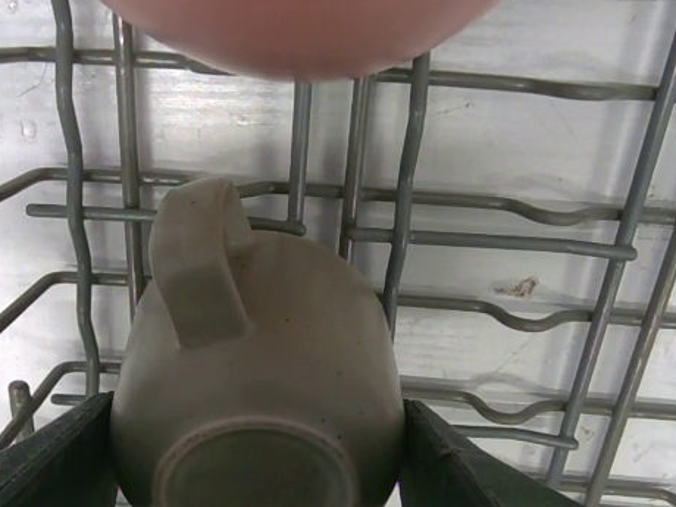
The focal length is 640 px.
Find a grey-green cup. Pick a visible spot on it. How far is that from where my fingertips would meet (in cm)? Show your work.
Where the fingertips would meet: pixel (261, 410), depth ≈ 14.9 cm
Grey-green cup: pixel (259, 404), depth ≈ 10.9 cm
Forward = object depth - fingertip depth = 10.9 - 14.9 = -4.0 cm
Right of the fingertips ≈ 0.1 cm
Down from the fingertips ≈ -0.5 cm
Distance = sqrt(forward^2 + right^2 + down^2) = sqrt((-4.0)^2 + 0.1^2 + (-0.5)^2) = 4.0 cm
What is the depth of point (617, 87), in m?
0.148
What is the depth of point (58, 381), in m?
0.189
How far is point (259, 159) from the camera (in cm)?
16.2
